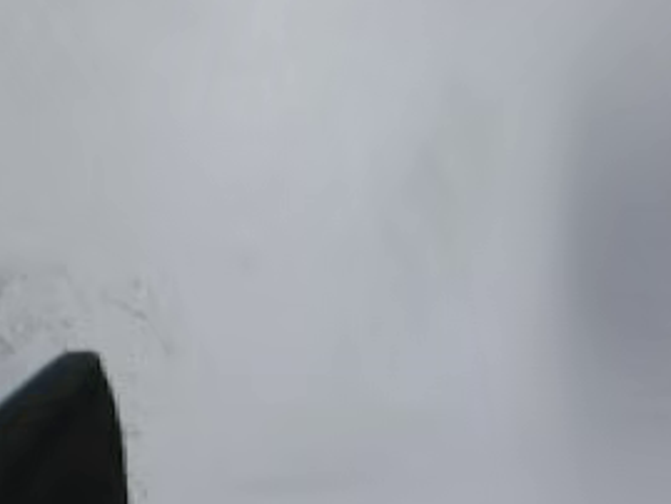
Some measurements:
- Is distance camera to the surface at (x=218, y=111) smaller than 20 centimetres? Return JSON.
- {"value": false}
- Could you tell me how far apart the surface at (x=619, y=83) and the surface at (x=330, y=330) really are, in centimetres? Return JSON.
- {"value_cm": 9.2}
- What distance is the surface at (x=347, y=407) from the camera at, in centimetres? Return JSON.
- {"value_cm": 30.4}
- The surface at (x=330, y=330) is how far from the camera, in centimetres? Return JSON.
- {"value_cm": 29.9}
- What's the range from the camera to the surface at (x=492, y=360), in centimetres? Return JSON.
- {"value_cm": 29.2}
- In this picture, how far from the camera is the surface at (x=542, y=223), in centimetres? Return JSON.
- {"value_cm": 27.8}
